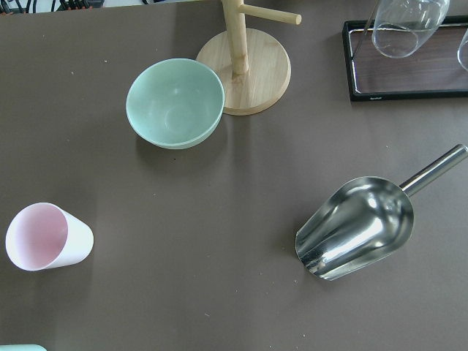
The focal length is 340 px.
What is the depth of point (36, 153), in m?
0.509
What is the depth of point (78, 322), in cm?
43.1
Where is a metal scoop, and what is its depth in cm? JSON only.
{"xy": [363, 223], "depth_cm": 41.6}
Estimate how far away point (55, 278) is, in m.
0.450
